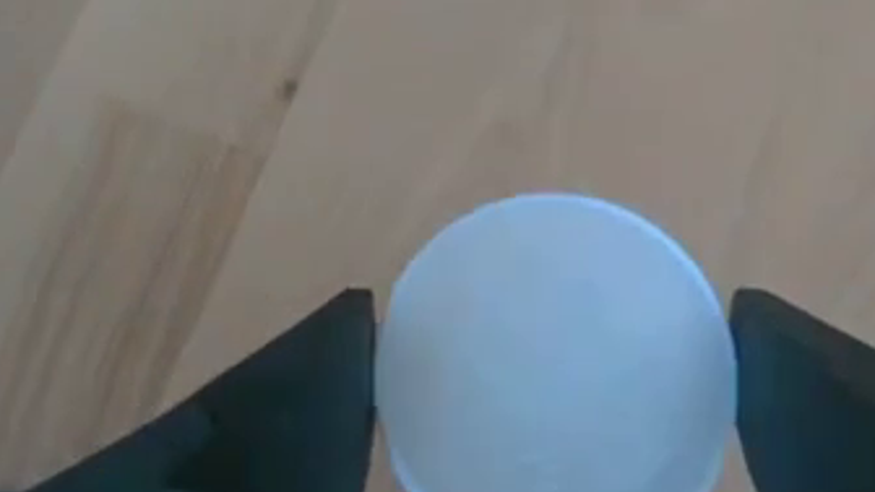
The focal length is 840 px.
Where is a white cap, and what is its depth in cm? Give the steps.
Location: (553, 350)
Edges: (378, 385), (733, 385)
Apparent span = 733 - 378 = 355 px
True span ≈ 4.1 cm
Distance = focal length × true span / apparent span = 840 × 4.1 / 355 = 9.7 cm
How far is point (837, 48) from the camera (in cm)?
17.3
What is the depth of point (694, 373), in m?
0.096
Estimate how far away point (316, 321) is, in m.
0.096
